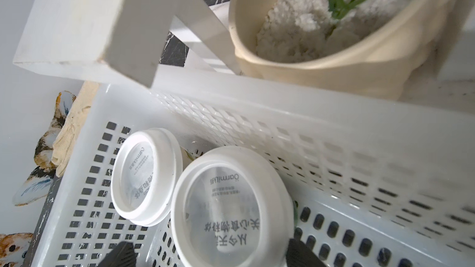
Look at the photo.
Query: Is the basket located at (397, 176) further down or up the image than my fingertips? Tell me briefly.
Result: The basket located at (397, 176) is further up in the image.
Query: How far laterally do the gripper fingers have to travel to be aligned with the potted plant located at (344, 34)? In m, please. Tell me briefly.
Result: About 0.073 metres to the right.
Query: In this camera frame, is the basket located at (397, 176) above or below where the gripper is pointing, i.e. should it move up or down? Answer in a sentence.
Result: The gripper should go up.
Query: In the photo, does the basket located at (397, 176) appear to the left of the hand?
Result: No
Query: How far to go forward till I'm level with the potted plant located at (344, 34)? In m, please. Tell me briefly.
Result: 0.063 metres ahead.
